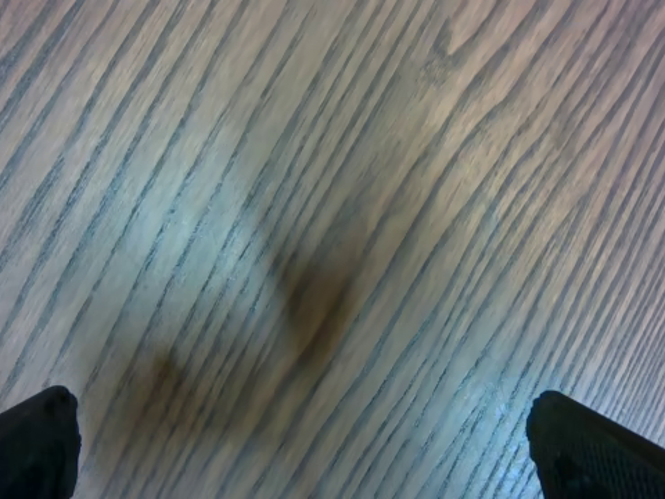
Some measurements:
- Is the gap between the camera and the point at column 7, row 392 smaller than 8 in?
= Yep
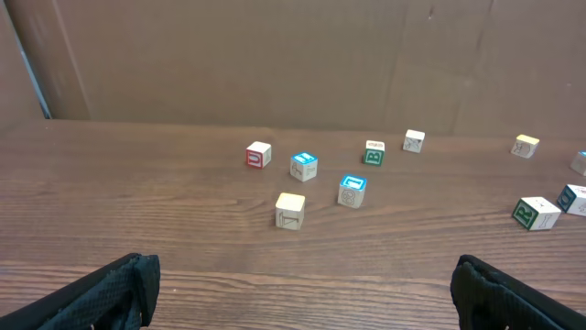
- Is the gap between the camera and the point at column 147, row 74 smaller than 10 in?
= Nope
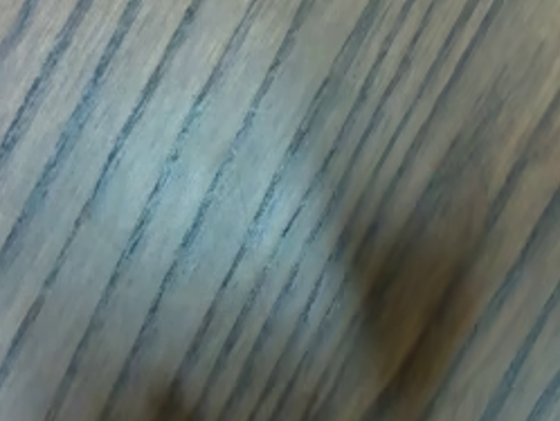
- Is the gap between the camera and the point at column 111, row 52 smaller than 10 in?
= Yep
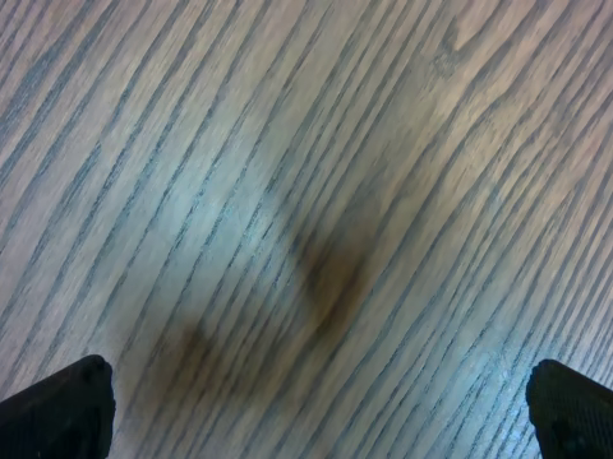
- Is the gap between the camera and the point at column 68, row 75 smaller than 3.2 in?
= Nope
